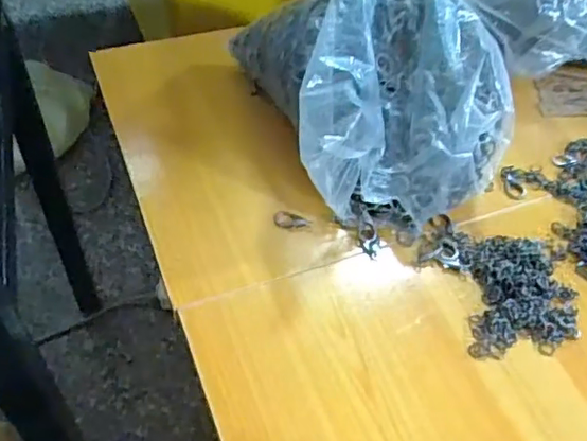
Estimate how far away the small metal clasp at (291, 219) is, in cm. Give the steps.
Edges: (274, 215), (308, 226)
Actual size ≈ 2.6 cm
Size in pixels = √((308 − 274)² + (226 − 215)²) = 36 px
Focal length ≈ 610 px
Distance from the camera = focal length × actual size ÷ size in pixels = 610 × 2.6 ÷ 36 = 44.1 cm
